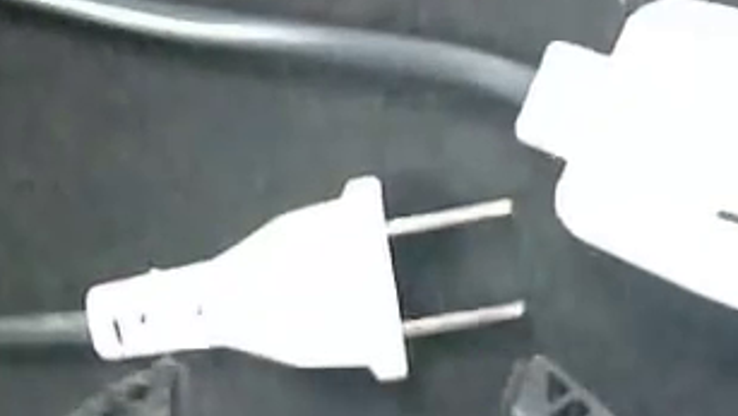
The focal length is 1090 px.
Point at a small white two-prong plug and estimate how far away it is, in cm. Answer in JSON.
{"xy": [299, 294], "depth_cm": 13.5}
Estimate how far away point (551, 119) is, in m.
0.132
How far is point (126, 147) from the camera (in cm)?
14.2
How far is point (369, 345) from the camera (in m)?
0.134
